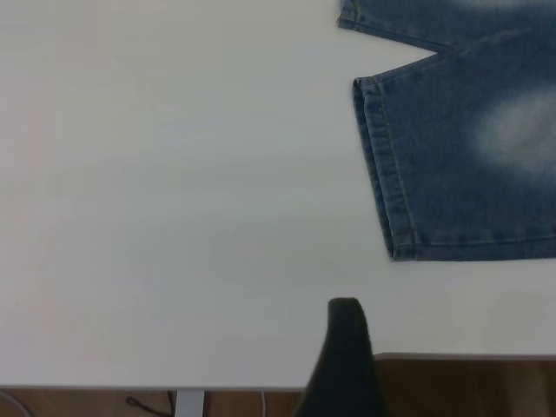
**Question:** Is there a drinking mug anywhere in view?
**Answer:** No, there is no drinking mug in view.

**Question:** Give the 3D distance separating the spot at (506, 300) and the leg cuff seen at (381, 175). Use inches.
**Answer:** ~5.1 in

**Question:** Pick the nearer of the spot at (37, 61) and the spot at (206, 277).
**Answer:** the spot at (206, 277)

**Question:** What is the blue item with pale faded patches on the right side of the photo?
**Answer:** It is a denim garment with two legs, such as jeans or shorts.

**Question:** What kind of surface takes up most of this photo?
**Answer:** A plain white tabletop

